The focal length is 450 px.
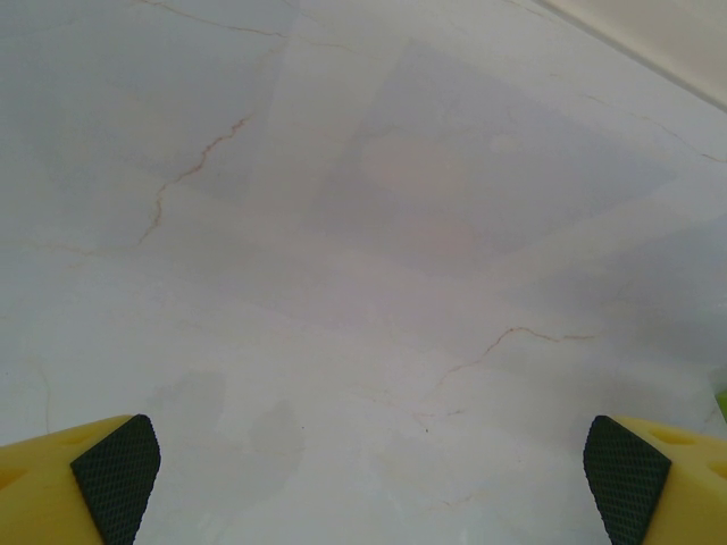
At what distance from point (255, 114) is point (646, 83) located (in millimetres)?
375

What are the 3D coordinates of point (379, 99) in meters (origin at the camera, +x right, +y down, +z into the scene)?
(0.011, -0.116, 0.300)

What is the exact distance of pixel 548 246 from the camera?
0.319m

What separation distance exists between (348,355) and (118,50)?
21.1 centimetres

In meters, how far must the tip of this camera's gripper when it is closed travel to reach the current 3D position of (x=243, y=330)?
0.150

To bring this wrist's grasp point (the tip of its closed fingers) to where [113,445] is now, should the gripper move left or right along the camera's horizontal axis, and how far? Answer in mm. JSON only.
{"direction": "left", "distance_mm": 47}

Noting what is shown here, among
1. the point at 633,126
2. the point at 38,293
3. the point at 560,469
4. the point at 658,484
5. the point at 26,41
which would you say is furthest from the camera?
the point at 633,126

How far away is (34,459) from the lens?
0.072 metres

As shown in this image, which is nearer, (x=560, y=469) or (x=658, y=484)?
(x=658, y=484)

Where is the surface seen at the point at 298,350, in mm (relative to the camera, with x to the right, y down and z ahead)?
(-35, 42, 237)

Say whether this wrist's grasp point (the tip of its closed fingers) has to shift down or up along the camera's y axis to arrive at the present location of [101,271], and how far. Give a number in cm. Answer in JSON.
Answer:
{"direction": "up", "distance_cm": 3.5}

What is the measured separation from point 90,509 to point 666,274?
406 mm

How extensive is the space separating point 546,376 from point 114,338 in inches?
9.92

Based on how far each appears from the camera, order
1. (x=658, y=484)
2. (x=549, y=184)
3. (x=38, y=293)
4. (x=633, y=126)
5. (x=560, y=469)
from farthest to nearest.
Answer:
(x=633, y=126) → (x=549, y=184) → (x=560, y=469) → (x=38, y=293) → (x=658, y=484)

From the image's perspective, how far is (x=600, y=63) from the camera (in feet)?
1.310

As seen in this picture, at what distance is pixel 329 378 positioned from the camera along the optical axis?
0.239 meters

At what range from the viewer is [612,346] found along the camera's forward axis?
316 millimetres

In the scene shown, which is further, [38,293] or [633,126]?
[633,126]

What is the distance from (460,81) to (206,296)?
240mm

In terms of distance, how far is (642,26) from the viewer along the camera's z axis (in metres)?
0.430

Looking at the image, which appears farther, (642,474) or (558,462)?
(558,462)

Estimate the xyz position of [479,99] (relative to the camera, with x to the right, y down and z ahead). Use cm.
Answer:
(8.7, -12.9, 33.3)

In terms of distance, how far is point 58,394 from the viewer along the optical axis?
19.4 centimetres

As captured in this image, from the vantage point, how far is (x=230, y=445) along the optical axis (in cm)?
21.3

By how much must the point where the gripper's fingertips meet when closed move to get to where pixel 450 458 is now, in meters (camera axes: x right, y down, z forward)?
(0.047, 0.070, 0.158)

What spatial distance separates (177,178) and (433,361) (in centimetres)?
17.6

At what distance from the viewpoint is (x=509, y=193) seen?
1.045 feet
